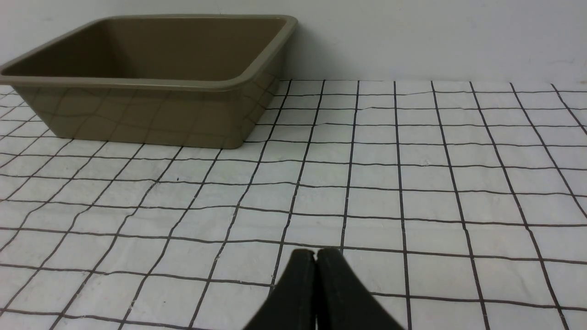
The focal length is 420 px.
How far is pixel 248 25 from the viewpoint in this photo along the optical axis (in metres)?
0.550

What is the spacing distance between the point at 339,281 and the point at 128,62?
619 millimetres

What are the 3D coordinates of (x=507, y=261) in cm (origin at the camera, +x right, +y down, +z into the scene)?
(15.2, 6.6, 31.0)

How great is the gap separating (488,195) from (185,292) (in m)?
0.268

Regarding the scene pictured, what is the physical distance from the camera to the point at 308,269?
0.101 metres

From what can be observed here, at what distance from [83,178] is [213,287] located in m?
0.223

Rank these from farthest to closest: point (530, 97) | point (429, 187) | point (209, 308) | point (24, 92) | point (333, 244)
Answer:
point (530, 97) > point (24, 92) > point (429, 187) > point (333, 244) > point (209, 308)

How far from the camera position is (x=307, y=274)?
0.097 meters

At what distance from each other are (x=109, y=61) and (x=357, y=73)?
14.02 inches

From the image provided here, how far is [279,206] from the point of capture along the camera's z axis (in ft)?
1.243

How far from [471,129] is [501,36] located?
0.143 meters

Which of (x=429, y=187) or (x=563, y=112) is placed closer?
(x=429, y=187)

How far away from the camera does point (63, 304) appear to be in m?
0.309

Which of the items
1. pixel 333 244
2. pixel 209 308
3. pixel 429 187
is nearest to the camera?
pixel 209 308

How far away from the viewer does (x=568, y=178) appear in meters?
0.381

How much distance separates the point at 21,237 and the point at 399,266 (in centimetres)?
32.8

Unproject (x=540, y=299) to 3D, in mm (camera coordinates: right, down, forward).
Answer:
(160, 86, 282)

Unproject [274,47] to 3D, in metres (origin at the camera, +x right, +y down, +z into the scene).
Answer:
(-0.030, -0.136, 0.452)

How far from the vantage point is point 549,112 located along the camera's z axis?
0.476m

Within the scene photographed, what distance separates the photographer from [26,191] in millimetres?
428

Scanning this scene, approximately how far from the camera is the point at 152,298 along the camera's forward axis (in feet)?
1.008

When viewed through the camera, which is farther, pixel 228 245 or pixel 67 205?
pixel 67 205

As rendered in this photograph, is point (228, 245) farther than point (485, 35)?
No
